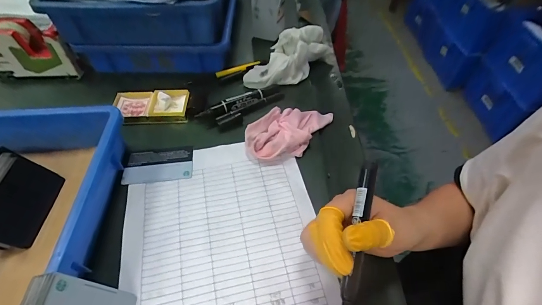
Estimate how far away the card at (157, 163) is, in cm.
37.1
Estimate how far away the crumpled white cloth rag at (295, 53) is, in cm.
48.5
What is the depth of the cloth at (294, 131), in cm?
40.0
